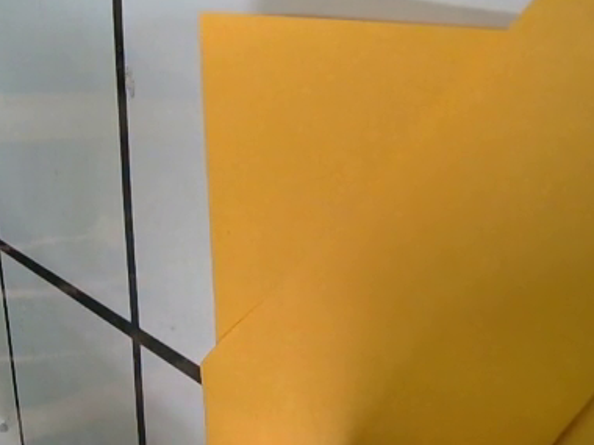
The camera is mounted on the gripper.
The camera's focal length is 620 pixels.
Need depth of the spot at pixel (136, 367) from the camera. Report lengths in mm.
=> The spot at pixel (136, 367) sits about 146 millimeters away.
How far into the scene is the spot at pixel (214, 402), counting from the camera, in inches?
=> That's 4.4 inches.
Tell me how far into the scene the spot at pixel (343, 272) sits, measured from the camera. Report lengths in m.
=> I'd estimate 0.083 meters.
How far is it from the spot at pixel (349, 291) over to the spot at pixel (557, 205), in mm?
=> Around 31 millimeters, point to point.
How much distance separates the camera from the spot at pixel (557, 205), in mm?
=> 61 millimeters.
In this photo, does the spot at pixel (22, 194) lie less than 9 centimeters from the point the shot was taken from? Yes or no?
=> no
